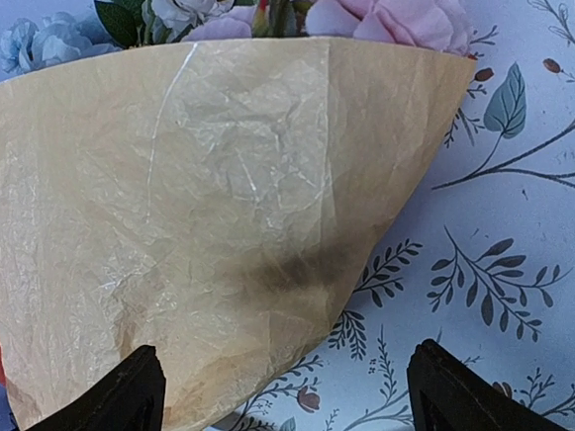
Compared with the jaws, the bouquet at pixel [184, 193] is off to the left.
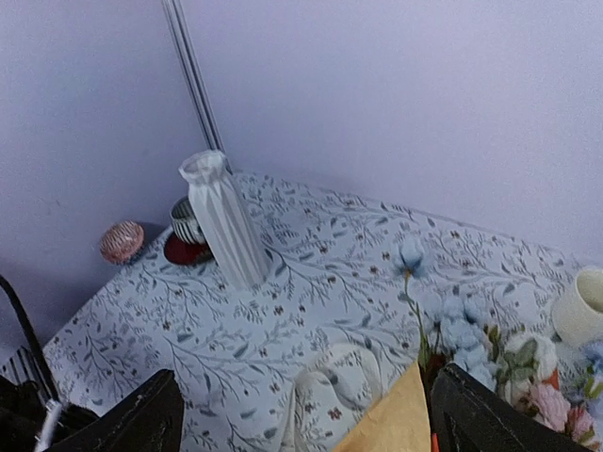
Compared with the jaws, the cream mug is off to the right.
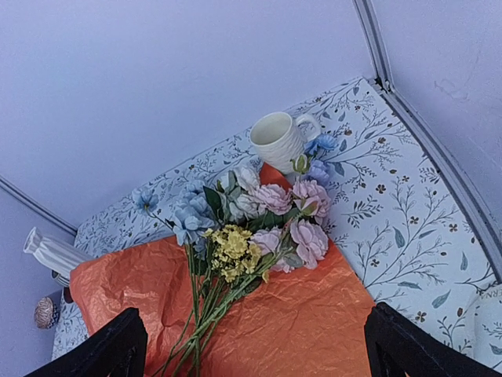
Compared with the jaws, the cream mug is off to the right.
